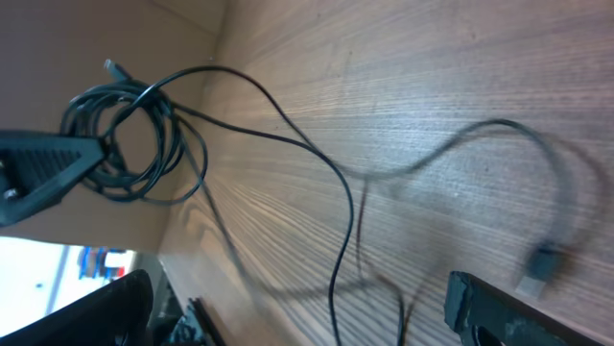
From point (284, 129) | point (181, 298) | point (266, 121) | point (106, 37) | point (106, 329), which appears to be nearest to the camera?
point (106, 329)

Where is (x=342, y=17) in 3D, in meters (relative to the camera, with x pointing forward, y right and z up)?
(0.406, 0.051, 0.203)

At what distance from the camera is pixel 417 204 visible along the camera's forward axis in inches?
10.02

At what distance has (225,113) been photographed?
2.287ft

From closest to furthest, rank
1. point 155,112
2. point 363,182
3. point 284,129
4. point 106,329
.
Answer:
point 106,329
point 155,112
point 363,182
point 284,129

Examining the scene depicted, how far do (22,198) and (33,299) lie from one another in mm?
2321

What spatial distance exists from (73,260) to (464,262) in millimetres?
2339

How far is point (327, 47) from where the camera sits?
16.53 inches

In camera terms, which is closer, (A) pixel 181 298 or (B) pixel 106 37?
(A) pixel 181 298

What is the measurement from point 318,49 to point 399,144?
22.6cm

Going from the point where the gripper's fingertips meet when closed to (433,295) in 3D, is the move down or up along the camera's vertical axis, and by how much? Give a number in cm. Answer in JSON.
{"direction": "down", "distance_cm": 5.5}

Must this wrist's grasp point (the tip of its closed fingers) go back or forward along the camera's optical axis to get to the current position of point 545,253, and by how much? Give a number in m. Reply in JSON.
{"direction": "forward", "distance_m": 0.084}

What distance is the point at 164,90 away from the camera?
2.845 ft

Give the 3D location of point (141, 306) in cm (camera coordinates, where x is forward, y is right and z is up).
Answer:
(8.8, -4.6, -3.8)

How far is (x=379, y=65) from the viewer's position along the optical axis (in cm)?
32.8

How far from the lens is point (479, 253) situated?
20.8 centimetres

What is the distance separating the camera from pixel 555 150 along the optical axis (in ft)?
0.611

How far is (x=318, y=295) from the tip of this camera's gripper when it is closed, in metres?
0.248

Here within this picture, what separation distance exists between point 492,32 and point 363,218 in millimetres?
186

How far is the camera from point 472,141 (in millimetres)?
229

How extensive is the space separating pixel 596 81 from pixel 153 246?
97.9 centimetres

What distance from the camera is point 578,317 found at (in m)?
0.162

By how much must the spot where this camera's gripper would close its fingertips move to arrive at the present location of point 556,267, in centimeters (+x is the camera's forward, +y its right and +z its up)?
(7.9, 14.3, -1.9)

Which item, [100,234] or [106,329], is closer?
[106,329]

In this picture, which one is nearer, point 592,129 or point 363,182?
point 592,129

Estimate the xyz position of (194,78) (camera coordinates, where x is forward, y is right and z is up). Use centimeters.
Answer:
(90.3, -31.9, 27.4)

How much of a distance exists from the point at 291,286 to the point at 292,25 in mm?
416
